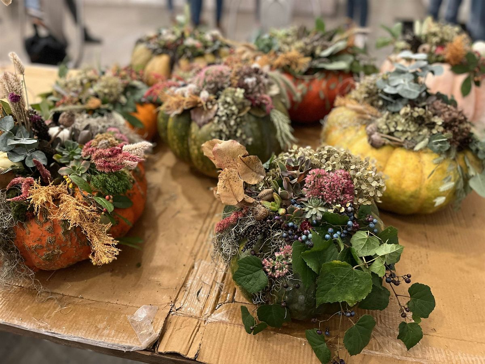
The crumpled plastic wrap at column 144, row 324 lies at roughly 92.2 centimetres from the camera.
The depth of the green pumpkin at column 199, row 135 is 111.9 centimetres.
The distance from the camera to the orange pumpkin at column 72, row 242 is 94.7 centimetres.
The camera's distance to the yellow pumpkin at column 398, row 166 comes out to 104.8 centimetres.
